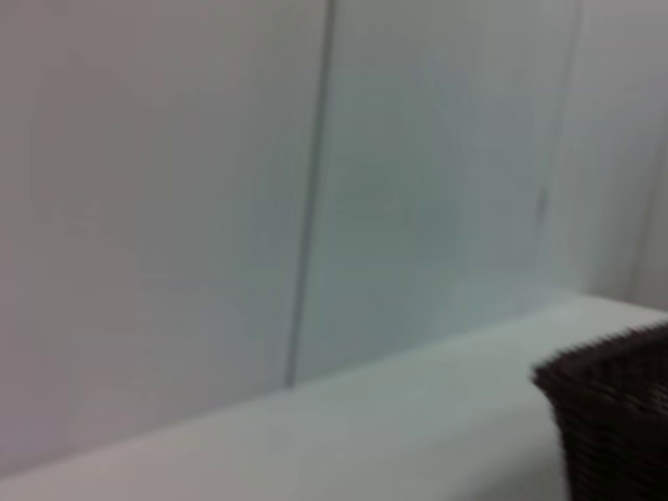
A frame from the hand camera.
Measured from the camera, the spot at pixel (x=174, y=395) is fourteen inches away.
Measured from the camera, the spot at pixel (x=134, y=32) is twelve inches away.
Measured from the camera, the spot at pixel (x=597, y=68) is twenty-five inches away.
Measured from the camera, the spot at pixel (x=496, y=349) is twenty-two inches away.
